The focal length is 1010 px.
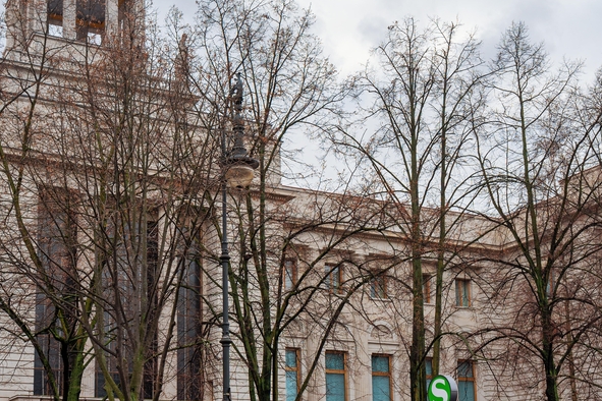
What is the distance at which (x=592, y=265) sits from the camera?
36.4 metres

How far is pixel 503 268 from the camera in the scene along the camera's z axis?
44227 millimetres

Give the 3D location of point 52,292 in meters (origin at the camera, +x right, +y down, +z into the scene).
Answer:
(-5.07, 1.88, 20.28)

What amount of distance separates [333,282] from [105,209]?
23114 millimetres

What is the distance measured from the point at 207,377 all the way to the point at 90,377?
7796 millimetres

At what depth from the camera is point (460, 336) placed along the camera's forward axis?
31.5 meters

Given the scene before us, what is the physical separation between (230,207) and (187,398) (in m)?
11.6

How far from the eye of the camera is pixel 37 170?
27.5 meters

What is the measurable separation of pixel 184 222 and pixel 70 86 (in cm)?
609

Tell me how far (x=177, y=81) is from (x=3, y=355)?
20513 millimetres

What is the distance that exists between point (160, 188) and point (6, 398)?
21.9 m

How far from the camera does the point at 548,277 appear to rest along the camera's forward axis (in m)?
32.4

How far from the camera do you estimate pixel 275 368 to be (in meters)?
28.8

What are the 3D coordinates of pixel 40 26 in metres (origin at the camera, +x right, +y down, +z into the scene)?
(-8.08, -5.38, 30.83)

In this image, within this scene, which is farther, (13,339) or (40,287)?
(13,339)

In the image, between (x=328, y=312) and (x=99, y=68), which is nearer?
(x=99, y=68)

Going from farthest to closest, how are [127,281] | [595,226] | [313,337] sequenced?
[313,337]
[595,226]
[127,281]

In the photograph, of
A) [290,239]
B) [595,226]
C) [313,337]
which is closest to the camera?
[290,239]

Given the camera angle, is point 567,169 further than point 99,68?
Yes

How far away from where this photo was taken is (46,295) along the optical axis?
21402mm

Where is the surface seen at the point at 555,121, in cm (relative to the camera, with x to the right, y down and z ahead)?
(823, -255, 3299)

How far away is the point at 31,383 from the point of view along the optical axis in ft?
128

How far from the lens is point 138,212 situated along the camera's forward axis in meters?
18.5
